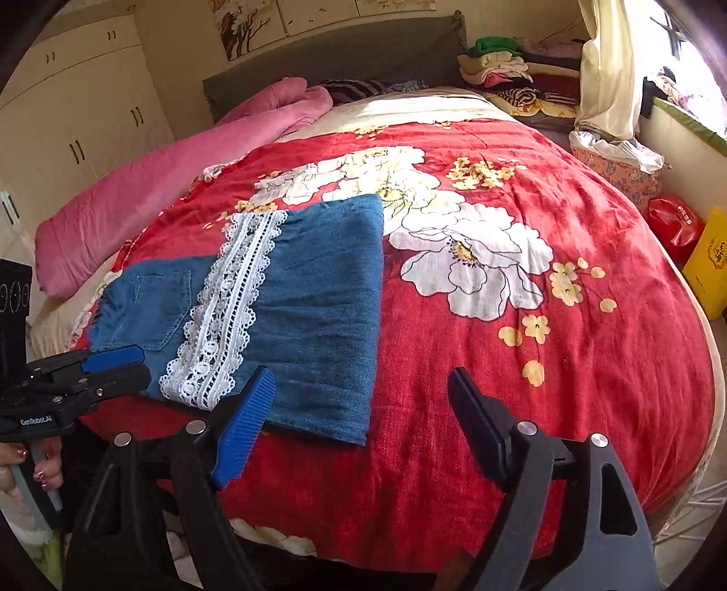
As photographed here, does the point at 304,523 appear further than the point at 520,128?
No

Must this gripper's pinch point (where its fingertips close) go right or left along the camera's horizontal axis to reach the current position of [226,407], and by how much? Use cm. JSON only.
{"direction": "left", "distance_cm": 4.7}

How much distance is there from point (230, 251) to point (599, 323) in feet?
1.066

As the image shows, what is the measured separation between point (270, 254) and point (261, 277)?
0.096ft

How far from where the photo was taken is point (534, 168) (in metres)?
0.298

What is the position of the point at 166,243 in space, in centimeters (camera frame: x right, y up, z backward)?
(-34.7, 9.9, -40.5)

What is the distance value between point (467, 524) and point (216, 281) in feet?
0.868

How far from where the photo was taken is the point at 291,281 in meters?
0.216

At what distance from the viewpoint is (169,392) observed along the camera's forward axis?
161 mm

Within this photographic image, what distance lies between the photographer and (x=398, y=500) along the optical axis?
12.4 centimetres

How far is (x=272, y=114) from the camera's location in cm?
84.7

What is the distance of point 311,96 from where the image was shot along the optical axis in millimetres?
1265

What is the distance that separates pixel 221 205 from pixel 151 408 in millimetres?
351

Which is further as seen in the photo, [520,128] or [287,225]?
[520,128]

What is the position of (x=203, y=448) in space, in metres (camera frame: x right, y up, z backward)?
(-0.046, -0.044, -0.064)

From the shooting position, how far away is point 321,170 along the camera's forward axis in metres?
0.427

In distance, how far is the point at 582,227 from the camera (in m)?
0.211

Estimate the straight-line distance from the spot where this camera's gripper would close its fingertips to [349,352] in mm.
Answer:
35

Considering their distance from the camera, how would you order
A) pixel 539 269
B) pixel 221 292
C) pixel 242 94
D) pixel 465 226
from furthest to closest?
pixel 242 94, pixel 465 226, pixel 221 292, pixel 539 269

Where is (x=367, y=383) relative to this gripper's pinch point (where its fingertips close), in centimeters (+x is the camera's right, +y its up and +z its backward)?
(0.3, -1.0, -2.2)

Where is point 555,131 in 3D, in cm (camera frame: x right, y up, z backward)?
(107.0, 92.2, -104.3)

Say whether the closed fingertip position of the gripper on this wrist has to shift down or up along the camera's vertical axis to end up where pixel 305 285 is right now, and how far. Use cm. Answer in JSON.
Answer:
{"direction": "up", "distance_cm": 4.7}

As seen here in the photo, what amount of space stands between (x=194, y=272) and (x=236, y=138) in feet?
2.385

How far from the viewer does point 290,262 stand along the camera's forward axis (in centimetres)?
23.4

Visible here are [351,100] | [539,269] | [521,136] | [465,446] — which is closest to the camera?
[465,446]

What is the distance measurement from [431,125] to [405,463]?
665 mm

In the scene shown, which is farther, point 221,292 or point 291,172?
point 291,172
